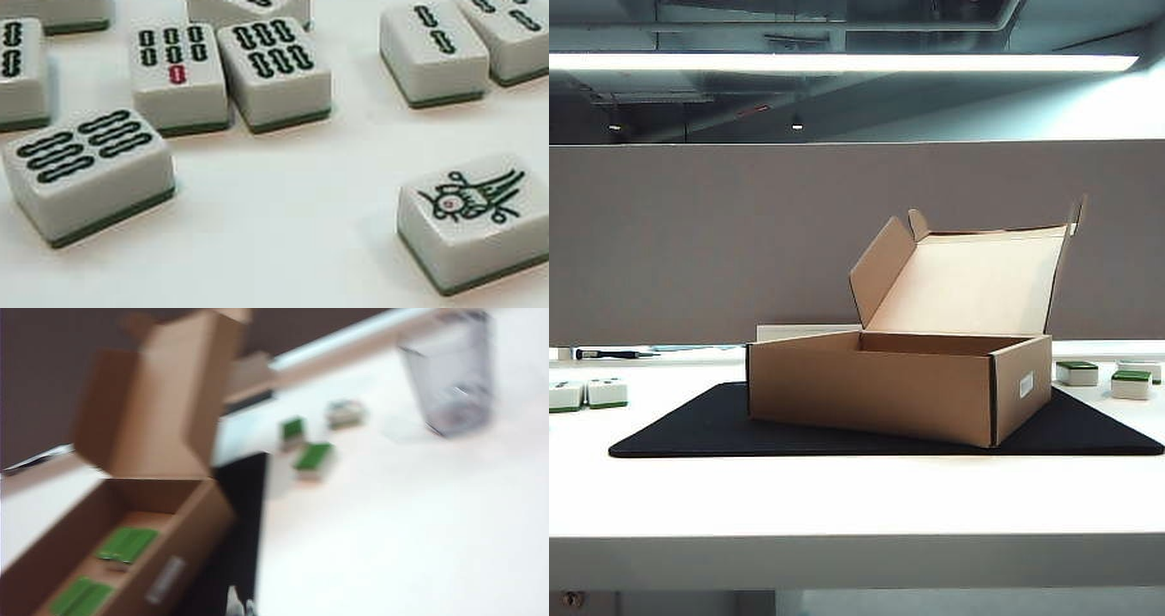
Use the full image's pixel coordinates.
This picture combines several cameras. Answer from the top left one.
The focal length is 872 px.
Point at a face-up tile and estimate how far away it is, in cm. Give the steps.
Location: (480, 220)
Edge pixels: (460, 166), (500, 276)
Apparent span = sqrt((500 - 460)^2 + (276 - 166)^2) = 117 px
True span: about 3.7 cm
Distance = focal length * true span / apparent span = 872 * 3.7 / 117 = 27.6 cm
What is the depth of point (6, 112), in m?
0.312
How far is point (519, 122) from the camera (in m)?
0.340
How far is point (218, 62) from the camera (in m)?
0.322
